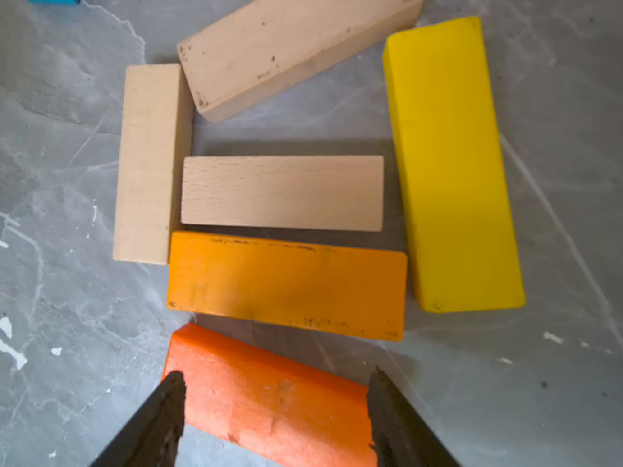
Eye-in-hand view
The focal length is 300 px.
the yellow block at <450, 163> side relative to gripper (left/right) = right
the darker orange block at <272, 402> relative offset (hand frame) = right: 0.0 cm, down: 1.5 cm and forward: 0.6 cm
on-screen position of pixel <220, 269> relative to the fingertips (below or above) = above
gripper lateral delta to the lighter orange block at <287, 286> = right: 0.6 cm
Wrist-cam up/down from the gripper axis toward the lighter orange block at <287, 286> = up
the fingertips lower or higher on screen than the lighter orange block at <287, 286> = lower
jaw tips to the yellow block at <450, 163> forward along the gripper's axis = 3.7 cm
